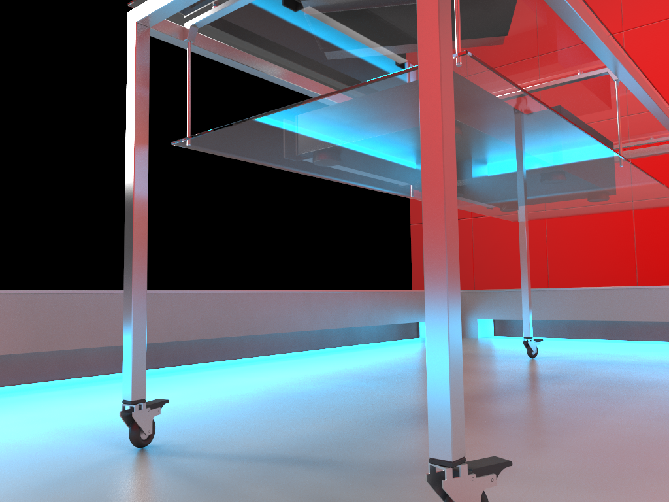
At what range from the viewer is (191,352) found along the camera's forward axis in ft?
6.59

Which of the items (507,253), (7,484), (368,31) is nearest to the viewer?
(7,484)

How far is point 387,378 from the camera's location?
159 cm

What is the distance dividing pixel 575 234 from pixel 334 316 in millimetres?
1931

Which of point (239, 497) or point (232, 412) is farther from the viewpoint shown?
point (232, 412)

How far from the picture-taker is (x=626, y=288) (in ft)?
8.46

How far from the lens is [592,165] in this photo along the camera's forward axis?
3.75ft

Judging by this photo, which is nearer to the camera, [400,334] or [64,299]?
[64,299]

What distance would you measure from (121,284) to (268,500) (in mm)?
2015

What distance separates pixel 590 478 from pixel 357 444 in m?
0.33

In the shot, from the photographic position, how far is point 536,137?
94 centimetres

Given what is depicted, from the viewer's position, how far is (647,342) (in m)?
2.59

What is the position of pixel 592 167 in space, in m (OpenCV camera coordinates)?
(0.52, -0.17, 1.17)

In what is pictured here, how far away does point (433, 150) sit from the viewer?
1.78 ft

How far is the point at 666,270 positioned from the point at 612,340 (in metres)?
0.72

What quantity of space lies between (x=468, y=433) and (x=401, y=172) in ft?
1.72

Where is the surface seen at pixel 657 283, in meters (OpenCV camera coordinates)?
(1.79, 0.18, 3.21)

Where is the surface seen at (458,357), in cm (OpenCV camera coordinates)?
(11, 10, 53)

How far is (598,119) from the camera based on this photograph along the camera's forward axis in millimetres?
1543

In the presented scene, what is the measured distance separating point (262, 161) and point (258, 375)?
2.67 ft

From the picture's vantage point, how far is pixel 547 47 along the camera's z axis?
1.09m

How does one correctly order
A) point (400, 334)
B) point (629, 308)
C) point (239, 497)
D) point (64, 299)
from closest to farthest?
point (239, 497) < point (64, 299) < point (629, 308) < point (400, 334)

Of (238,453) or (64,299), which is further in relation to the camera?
(64,299)
